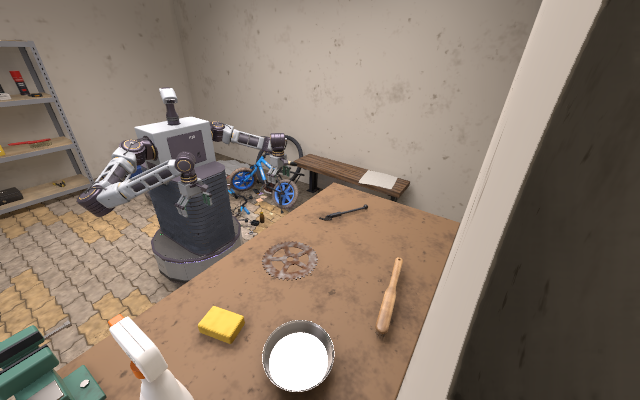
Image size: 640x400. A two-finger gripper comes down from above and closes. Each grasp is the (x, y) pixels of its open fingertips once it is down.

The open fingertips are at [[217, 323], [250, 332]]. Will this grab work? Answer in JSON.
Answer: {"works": false, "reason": "finger_hits_object"}

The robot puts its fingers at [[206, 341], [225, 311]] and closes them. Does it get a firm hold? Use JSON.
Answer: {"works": true}

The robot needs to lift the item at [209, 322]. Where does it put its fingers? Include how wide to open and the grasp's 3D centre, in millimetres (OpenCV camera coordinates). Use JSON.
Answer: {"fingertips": [[222, 349], [248, 317]], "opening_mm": 89, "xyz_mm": [-197, 312, 625]}

